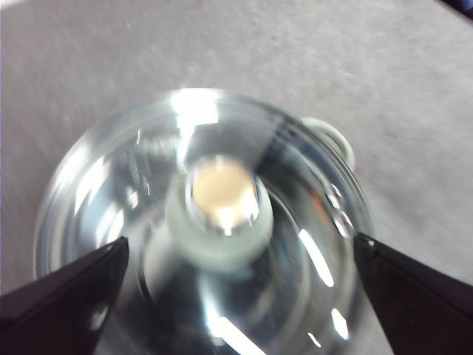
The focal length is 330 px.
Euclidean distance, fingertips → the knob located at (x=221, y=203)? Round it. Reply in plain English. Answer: Distance is 7 cm.
